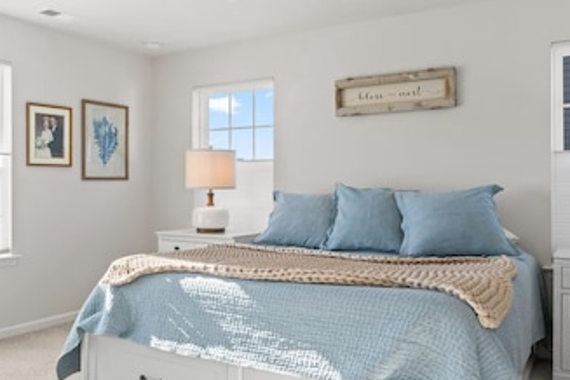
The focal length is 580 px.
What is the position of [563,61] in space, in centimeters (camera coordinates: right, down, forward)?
(177, -82, 380)

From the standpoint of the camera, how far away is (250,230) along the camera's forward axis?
4951 mm

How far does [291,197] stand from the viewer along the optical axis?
4050 millimetres

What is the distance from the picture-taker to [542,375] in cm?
345

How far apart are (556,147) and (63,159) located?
3.58 metres

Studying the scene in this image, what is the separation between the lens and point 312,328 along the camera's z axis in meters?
2.21

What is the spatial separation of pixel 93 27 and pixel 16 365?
2.52 m

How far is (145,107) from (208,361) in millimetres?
3383

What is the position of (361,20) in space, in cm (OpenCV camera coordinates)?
(56, -126, 434)

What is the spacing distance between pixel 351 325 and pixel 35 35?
3497mm

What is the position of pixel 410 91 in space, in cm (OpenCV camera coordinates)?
(88, -70, 417)

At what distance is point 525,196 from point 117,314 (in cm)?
266

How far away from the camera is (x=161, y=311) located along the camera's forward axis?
2.58m

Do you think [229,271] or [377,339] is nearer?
[377,339]

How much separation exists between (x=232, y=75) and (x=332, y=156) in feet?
3.84

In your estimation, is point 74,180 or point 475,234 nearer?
point 475,234

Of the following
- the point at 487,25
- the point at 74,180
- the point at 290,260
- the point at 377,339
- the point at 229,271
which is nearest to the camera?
the point at 377,339

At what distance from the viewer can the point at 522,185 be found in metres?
3.85

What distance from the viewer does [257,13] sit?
13.6 ft

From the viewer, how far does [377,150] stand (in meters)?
4.34

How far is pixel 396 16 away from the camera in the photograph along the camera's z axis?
13.9 feet

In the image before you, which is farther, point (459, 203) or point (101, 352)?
point (459, 203)

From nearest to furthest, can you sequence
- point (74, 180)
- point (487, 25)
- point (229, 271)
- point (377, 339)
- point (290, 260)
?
point (377, 339), point (229, 271), point (290, 260), point (487, 25), point (74, 180)
